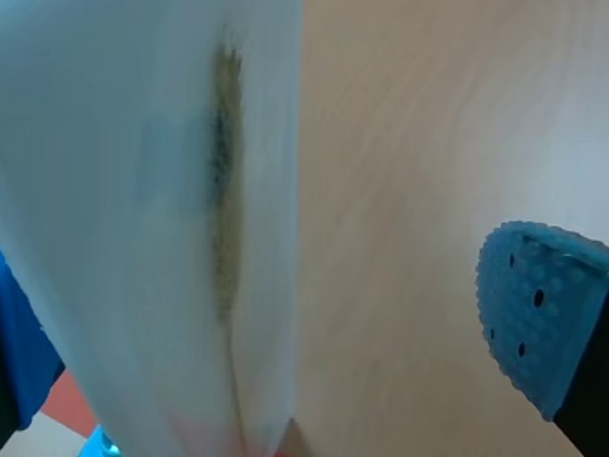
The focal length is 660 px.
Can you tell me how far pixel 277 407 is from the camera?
155 millimetres

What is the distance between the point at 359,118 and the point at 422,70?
0.116ft

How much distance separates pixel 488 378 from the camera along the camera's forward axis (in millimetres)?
176

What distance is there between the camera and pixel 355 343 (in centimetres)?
18.0

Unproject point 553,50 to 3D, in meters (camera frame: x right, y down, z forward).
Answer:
(0.093, -0.067, 0.256)

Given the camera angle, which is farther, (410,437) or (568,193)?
(568,193)

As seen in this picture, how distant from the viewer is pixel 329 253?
197 mm

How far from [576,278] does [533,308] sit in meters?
0.011

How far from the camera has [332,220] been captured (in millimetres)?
204

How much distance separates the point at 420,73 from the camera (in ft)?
0.804

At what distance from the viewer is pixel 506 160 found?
221 mm

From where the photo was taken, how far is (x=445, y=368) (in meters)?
0.177

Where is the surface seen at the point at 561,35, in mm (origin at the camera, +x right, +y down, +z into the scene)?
(99, -75, 261)

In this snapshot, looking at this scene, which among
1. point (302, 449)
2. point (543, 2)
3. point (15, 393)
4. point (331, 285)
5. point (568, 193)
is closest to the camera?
point (15, 393)

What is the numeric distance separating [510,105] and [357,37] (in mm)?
64

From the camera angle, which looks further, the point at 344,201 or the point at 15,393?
the point at 344,201

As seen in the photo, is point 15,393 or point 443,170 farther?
point 443,170

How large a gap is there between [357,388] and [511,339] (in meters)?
0.065

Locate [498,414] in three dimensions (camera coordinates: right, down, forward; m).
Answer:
(0.048, 0.047, 0.170)

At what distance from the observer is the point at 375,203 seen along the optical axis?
0.209m

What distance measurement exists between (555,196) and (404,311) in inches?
2.65

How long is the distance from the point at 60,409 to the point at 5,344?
0.079 m

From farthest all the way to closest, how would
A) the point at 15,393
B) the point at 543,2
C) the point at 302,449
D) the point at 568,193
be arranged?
1. the point at 543,2
2. the point at 568,193
3. the point at 302,449
4. the point at 15,393
